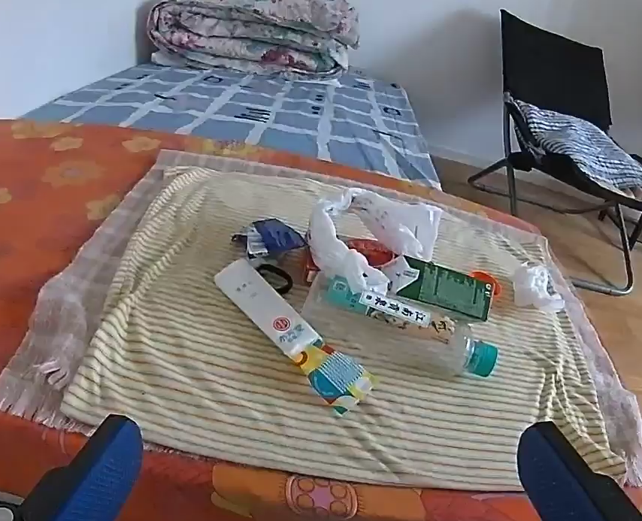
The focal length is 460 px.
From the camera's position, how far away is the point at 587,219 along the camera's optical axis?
6.157ft

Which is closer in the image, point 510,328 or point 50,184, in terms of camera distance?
point 510,328

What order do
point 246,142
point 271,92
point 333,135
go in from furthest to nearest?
1. point 271,92
2. point 333,135
3. point 246,142

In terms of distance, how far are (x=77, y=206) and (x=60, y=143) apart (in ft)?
0.865

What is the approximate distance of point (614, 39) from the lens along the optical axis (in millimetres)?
1646

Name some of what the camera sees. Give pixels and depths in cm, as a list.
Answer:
- green carton (449, 288): 43.6 cm
- colourful small carton (336, 382): 36.8 cm
- crumpled white plastic bag (401, 225): 50.3 cm
- striped yellow cloth (400, 404): 38.5 cm
- black folding chair (552, 68): 161.0 cm
- white tube (261, 314): 42.6 cm

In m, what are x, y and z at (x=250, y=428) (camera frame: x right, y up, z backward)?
(-0.054, -0.128, -0.337)

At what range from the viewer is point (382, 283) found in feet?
1.341

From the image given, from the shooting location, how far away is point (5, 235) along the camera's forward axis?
0.484 metres

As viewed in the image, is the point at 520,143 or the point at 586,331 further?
the point at 520,143

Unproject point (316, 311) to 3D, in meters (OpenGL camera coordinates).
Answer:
(-0.004, -0.050, -0.454)

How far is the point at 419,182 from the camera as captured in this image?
900mm

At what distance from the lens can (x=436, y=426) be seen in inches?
14.67

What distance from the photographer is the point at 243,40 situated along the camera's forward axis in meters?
1.479

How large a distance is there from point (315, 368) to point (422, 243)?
206mm

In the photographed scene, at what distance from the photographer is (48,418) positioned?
0.992ft

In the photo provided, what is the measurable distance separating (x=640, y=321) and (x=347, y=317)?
126.8 centimetres

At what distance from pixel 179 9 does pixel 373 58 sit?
34.82 inches
